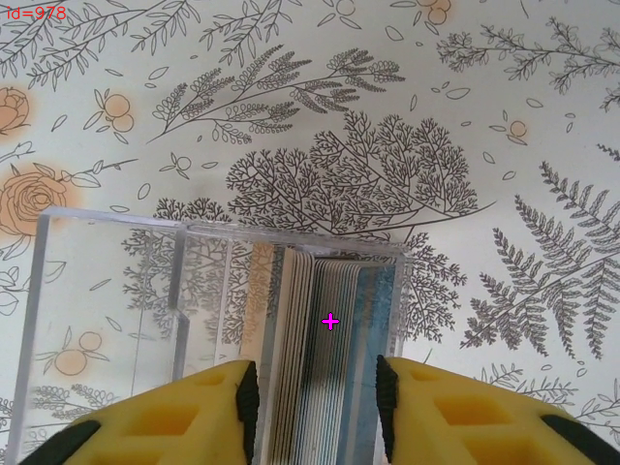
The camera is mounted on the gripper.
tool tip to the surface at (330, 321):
5.1 cm
